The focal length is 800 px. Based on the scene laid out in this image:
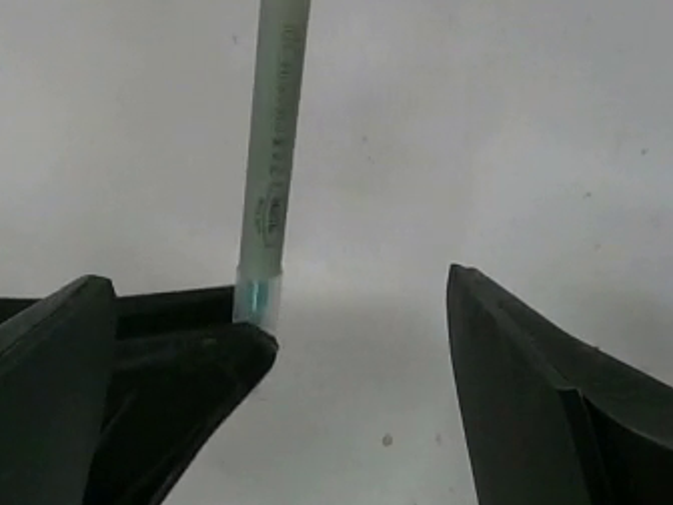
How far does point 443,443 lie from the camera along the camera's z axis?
0.958 feet

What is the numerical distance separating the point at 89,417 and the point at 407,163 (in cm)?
17.3

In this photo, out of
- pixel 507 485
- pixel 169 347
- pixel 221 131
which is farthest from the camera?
pixel 221 131

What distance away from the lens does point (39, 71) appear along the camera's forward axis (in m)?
0.438

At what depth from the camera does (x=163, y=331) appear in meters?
0.210

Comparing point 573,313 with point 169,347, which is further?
point 573,313

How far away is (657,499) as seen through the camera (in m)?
0.063

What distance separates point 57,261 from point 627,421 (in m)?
0.424

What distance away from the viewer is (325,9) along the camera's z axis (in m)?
0.292

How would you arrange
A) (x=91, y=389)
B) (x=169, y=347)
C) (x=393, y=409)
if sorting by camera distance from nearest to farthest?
(x=91, y=389), (x=169, y=347), (x=393, y=409)

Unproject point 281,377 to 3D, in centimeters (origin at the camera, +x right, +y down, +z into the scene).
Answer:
(-2.4, 5.3, 34.4)

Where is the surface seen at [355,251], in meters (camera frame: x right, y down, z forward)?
(0.007, -0.001, 0.304)

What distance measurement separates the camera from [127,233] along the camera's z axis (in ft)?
1.326

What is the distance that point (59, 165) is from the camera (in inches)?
17.33

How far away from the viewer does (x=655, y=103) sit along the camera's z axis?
221 millimetres

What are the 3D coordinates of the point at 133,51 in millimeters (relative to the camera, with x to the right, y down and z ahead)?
(-99, -98, 377)

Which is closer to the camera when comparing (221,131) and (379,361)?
(379,361)

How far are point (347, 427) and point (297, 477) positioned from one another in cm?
4.2

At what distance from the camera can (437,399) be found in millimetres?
291

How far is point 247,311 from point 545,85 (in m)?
0.114

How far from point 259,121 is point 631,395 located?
11.9 cm

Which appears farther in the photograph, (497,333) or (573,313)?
(573,313)

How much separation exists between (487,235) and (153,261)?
0.191m
